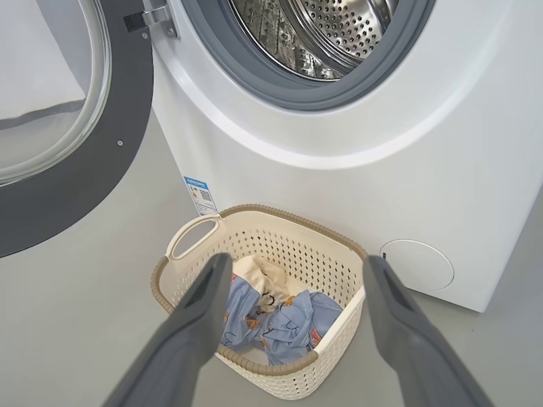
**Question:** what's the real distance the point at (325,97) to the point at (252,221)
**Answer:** It's about 251mm.

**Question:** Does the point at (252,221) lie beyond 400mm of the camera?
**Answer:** Yes.

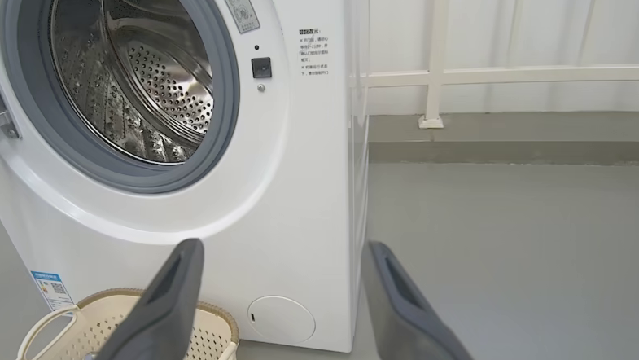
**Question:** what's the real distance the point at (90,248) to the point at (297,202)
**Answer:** It's about 360mm.

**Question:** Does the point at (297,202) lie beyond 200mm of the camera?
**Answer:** Yes.

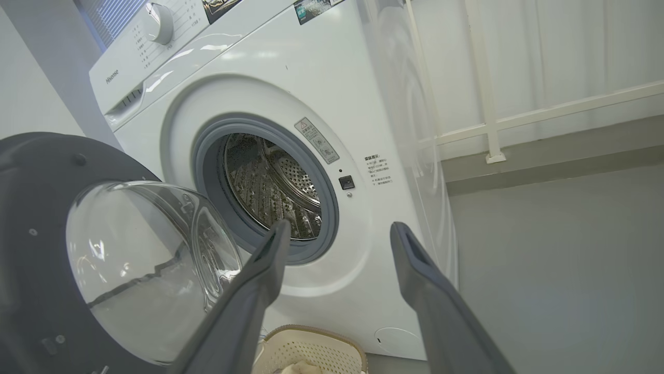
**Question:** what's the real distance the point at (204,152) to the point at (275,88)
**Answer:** It's about 218mm.

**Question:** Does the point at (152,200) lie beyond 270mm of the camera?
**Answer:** Yes.

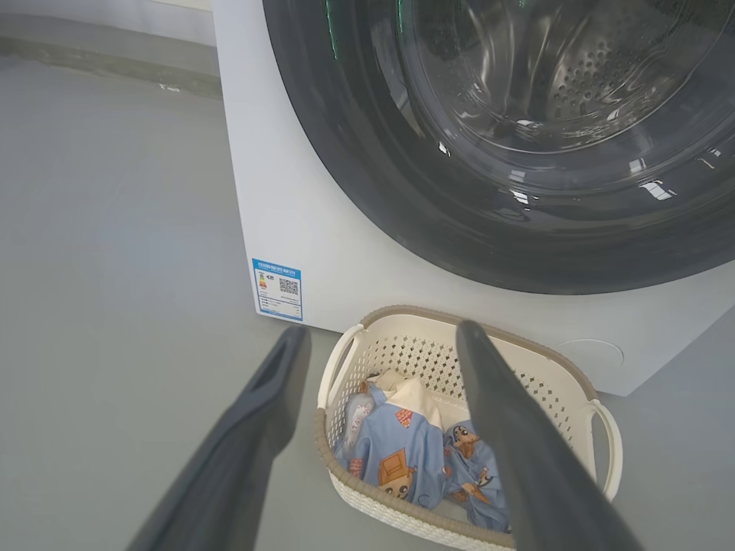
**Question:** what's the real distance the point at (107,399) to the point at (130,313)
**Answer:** It's about 138mm.

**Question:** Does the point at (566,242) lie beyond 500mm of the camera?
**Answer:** No.

